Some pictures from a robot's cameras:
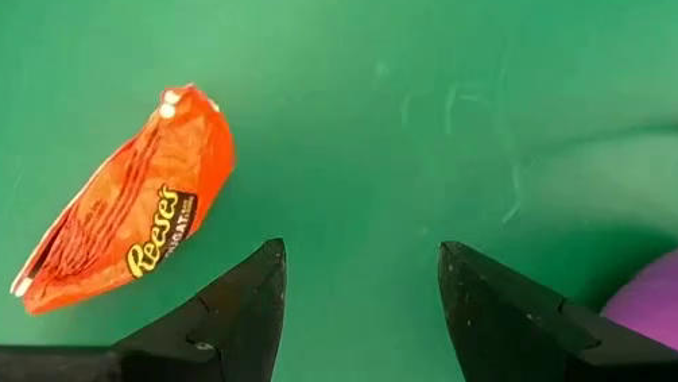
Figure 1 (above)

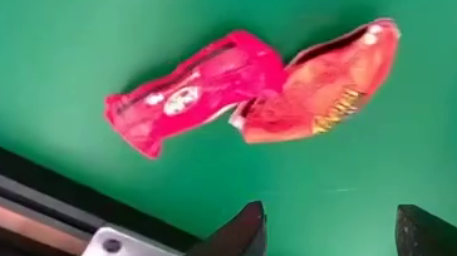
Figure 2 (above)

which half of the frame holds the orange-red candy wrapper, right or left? right
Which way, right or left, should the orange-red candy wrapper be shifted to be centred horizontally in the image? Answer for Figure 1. right
